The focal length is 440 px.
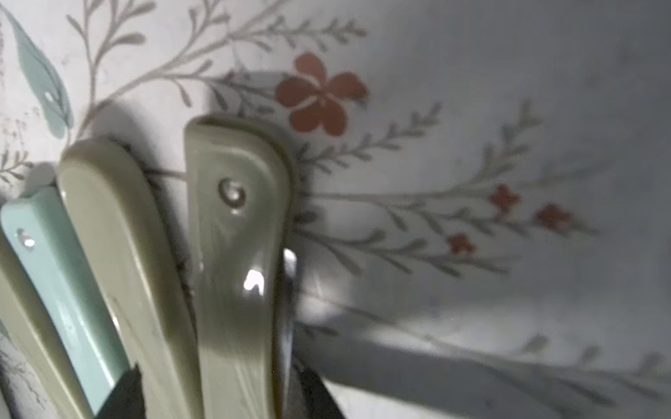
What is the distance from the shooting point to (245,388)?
10.1 centimetres

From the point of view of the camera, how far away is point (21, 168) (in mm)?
106

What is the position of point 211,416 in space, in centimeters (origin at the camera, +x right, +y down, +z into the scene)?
(-3.1, 4.7, 11.0)

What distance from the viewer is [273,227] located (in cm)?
8.2

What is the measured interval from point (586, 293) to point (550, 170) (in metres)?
0.020

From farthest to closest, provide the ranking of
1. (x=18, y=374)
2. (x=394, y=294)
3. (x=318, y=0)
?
(x=18, y=374) > (x=394, y=294) > (x=318, y=0)

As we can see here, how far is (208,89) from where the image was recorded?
0.080 metres

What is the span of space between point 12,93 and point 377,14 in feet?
0.303

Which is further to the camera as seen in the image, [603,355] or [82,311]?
[82,311]

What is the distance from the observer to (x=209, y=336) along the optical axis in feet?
0.322

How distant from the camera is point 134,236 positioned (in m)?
0.091

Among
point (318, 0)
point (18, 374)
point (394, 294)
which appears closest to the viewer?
point (318, 0)

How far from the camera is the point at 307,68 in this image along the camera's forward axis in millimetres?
74

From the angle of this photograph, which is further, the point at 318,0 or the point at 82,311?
the point at 82,311

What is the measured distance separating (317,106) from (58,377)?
118mm

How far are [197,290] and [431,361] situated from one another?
4.8 cm

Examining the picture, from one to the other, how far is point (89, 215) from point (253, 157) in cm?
4.6

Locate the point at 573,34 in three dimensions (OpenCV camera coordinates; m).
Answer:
(0.030, -0.022, 0.064)

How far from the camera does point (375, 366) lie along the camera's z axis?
3.94 inches

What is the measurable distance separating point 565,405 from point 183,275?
7.7cm

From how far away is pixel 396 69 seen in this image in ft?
0.232

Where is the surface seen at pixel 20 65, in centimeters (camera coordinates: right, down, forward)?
(-7.7, -3.2, 8.9)
